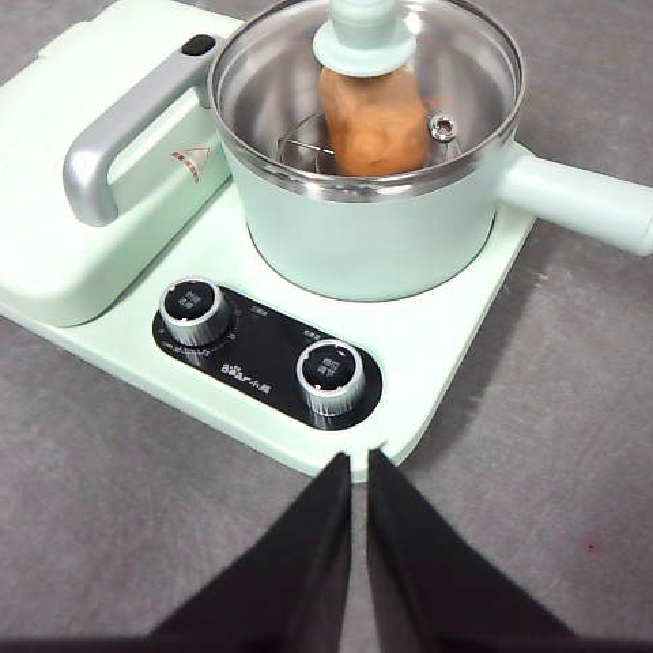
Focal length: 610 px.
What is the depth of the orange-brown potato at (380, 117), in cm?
32.4
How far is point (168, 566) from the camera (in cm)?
32.4
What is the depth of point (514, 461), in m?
0.35
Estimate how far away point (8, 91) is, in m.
0.41
